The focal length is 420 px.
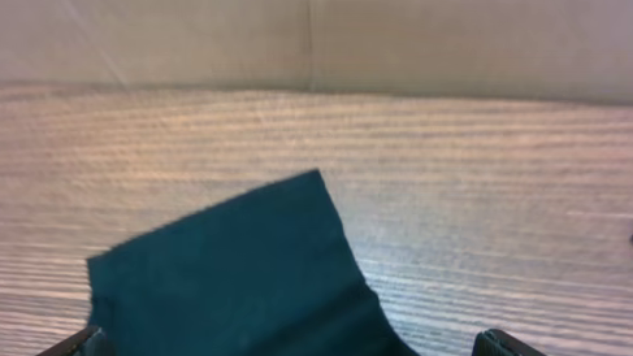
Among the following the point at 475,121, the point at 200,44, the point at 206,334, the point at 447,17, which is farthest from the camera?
the point at 475,121

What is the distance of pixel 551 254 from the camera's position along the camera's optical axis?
0.834 feet

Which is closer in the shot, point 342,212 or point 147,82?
point 342,212

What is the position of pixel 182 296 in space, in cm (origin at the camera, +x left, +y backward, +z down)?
(8.0, -24.3, 7.1)

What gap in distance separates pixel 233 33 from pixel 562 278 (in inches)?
9.70

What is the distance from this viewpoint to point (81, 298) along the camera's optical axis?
0.799 ft

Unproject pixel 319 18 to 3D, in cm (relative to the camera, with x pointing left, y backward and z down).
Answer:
(-0.1, -25.9, -9.6)

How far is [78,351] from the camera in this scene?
0.251ft

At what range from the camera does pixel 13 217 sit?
0.27 m

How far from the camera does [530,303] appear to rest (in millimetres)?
241

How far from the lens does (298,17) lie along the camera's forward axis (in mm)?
258

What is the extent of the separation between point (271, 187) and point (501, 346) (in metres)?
0.20

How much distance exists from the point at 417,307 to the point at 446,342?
0.02 m

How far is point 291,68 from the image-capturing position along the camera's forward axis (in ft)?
0.97

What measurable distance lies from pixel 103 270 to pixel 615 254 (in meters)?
0.31

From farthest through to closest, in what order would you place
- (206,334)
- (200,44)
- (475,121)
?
(475,121) > (200,44) > (206,334)

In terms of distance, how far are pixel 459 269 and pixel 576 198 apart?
3.56 inches

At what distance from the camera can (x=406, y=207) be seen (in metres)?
0.27

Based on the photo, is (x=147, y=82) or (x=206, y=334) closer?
(x=206, y=334)

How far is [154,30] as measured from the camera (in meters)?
0.27

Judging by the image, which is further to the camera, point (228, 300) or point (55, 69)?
point (55, 69)

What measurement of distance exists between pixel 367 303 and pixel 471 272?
0.211 ft

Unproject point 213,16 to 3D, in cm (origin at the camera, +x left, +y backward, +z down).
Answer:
(6.3, -25.7, -9.8)
